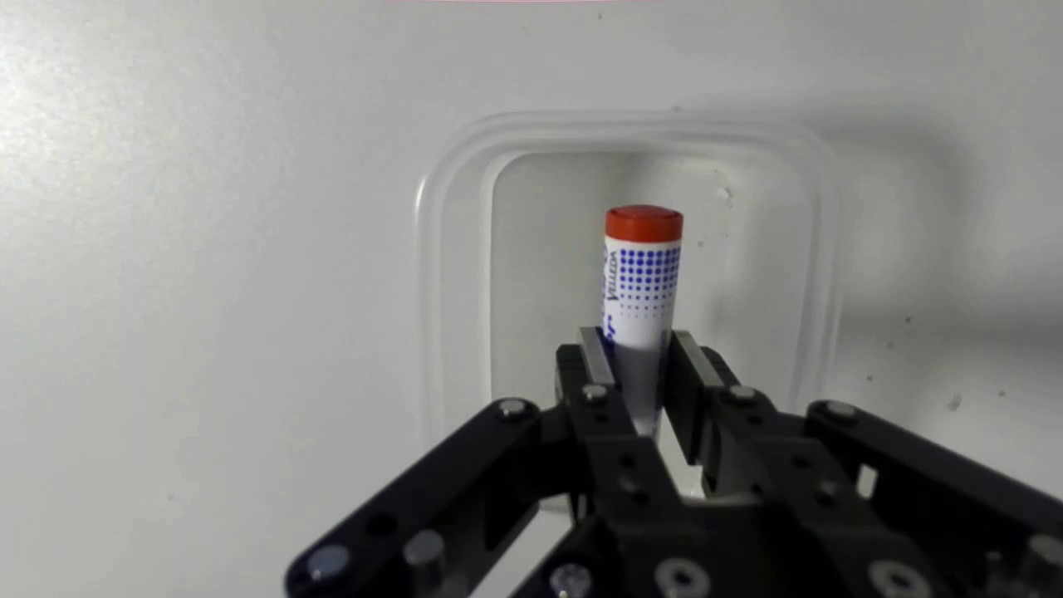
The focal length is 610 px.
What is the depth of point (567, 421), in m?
0.126
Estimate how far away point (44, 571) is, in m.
0.272
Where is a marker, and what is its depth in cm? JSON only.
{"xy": [644, 227], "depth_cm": 14.9}
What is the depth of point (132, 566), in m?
0.269
